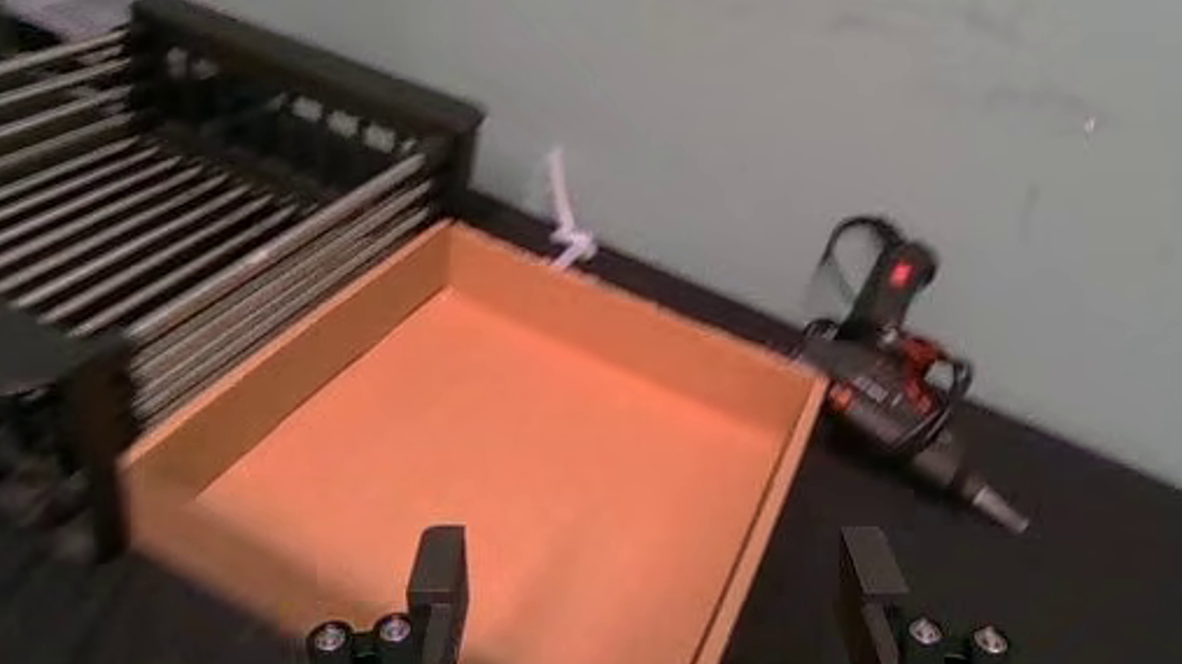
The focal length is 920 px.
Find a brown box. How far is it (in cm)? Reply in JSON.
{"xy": [607, 441], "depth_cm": 40.2}
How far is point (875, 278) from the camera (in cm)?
45.4
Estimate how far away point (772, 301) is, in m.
0.521
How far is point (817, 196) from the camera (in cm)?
48.2
